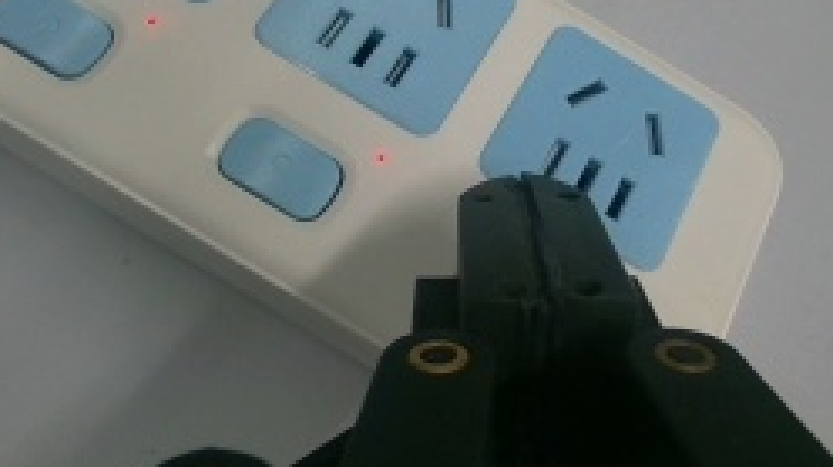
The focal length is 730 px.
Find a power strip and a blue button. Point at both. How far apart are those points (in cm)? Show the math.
Power strip: at (176, 8), depth ≈ 11.7 cm
Blue button: at (41, 25), depth ≈ 11.2 cm
Gap in the image plane ≈ 1.9 cm
Depth gap = 11.7 - 11.2 = 0.5 cm
Straight-line distance = sqrt(gap in the image plane^2 + depth gap^2) = sqrt(1.9^2 + 0.5^2) = 2.0 cm
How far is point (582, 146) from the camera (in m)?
0.12
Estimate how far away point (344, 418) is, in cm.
12.8
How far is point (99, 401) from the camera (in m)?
0.12
